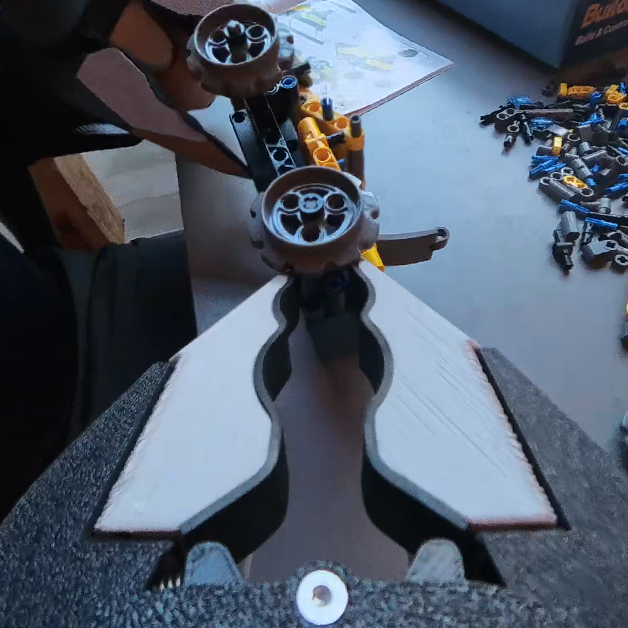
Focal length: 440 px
Operator: Say the depth of the spot at (100, 627). Report lengths in inches.
Robot: 1.9 in
Operator: Say the depth of the spot at (315, 234). Report lengths in inches.
Robot: 5.1 in
Operator: Say the depth of the spot at (255, 139). Report lengths in inches.
Robot: 7.1 in
Operator: Say the depth of the booklet located at (346, 46). Report lengths in inches.
Robot: 15.0 in
Operator: Say the depth of the dark table located at (455, 188). Report lengths in inches.
Robot: 10.7 in
Operator: Say the depth of the spot at (194, 262). Report lengths in inches.
Robot: 10.3 in
